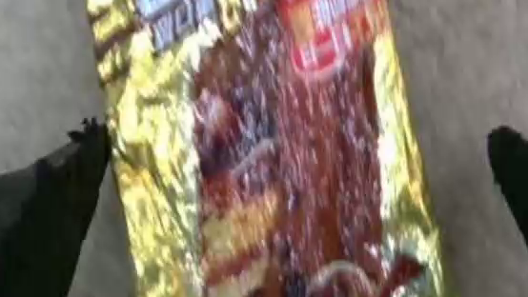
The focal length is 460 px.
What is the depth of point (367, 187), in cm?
11.5
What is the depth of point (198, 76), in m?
0.119
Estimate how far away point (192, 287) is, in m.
0.113
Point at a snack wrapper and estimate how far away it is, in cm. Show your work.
Location: (277, 139)
Opposite edges: (113, 163), (407, 109)
Size in the image = sqrt((407 - 113)^2 + (163 - 109)^2) = 299 px
Physical size ≈ 7.5 cm
Depth = focal length * physical size / size in the image = 460 * 7.5 / 299 = 11.5 cm
